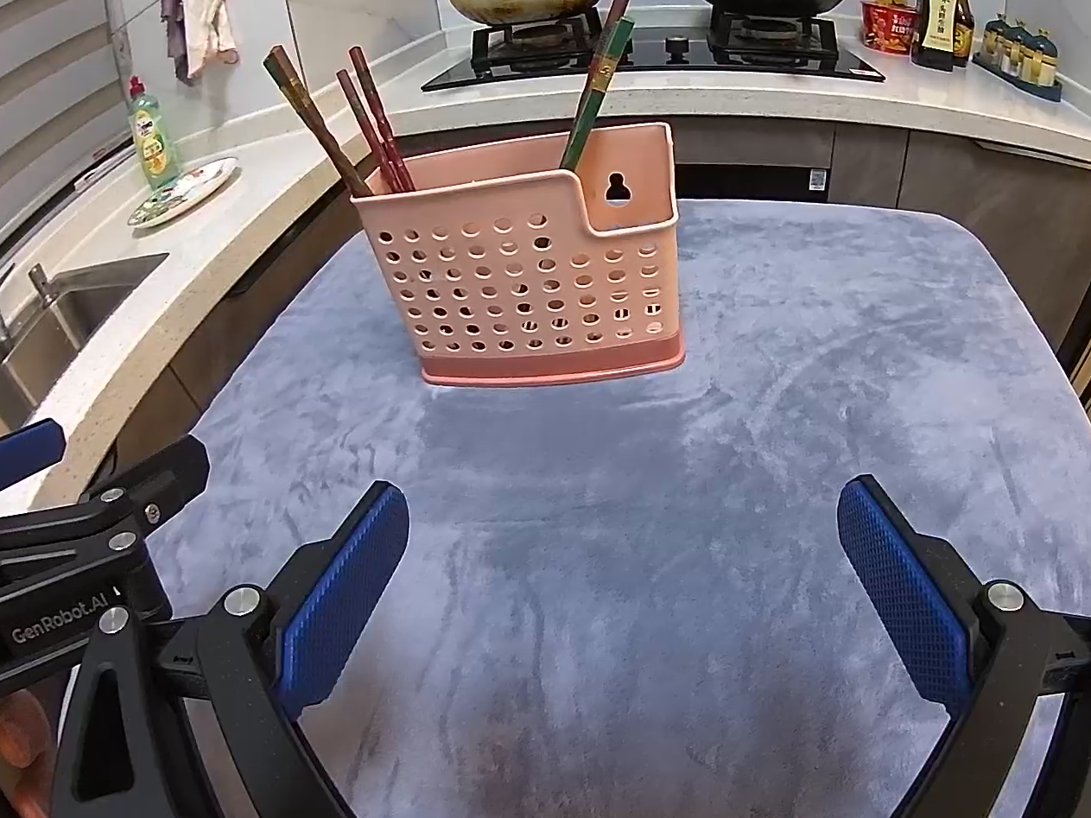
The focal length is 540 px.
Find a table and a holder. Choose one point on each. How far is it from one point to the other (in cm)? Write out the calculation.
Table: pixel (707, 448), depth ≈ 29.9 cm
Holder: pixel (527, 268), depth ≈ 29.7 cm
Difference across the image ≈ 14.5 cm
Depth difference = 29.9 - 29.7 = 0.2 cm
Total distance = √(difference across the image² + depth difference²) = √(14.5² + 0.2²) = 14.5 cm
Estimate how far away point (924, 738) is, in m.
0.157
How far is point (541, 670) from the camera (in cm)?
20.9
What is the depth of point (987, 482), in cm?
25.2
